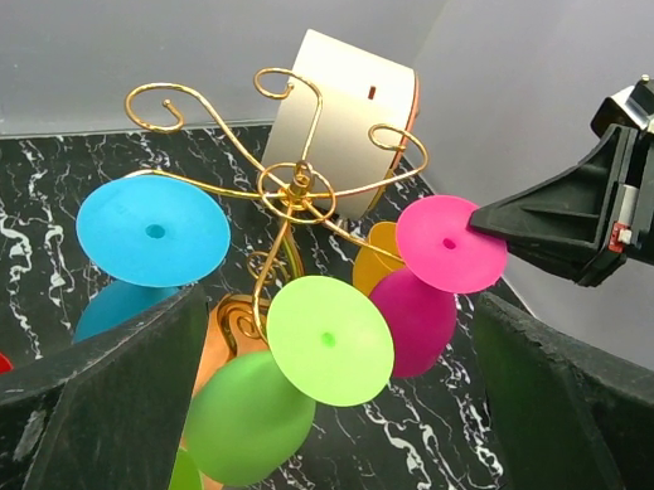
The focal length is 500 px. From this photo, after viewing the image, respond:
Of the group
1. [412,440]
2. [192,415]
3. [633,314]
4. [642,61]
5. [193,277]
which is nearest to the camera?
[193,277]

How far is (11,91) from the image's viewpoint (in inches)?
26.59

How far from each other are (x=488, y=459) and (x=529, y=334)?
1.989 ft

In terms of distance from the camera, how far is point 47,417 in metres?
0.073

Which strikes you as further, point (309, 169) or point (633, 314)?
point (633, 314)

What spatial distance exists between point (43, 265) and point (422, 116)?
0.758m

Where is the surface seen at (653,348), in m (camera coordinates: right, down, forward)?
(0.502, 0.159, 0.737)

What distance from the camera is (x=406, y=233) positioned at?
323 mm

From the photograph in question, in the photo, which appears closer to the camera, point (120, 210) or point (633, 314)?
point (120, 210)

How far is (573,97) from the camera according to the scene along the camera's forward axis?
755mm

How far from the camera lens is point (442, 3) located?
0.933 meters

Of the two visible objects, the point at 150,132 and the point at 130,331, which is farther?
the point at 150,132

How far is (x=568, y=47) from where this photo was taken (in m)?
0.747

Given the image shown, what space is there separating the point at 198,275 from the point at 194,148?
61.1 cm

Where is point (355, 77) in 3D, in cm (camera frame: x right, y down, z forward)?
(3.8, -22.0, 64.4)

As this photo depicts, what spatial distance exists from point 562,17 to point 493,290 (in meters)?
0.455

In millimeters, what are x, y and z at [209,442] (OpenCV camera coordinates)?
(-78, 132, 333)

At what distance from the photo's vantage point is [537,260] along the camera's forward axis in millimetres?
332

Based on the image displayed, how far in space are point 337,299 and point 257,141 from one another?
2.139 feet

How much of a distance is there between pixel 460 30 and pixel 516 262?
1.470ft

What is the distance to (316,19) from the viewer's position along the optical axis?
2.754 feet

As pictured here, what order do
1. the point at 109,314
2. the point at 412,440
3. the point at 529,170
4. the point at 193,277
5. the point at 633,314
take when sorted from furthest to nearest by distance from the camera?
1. the point at 529,170
2. the point at 633,314
3. the point at 412,440
4. the point at 109,314
5. the point at 193,277

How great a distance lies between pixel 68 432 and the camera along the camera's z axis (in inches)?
3.10
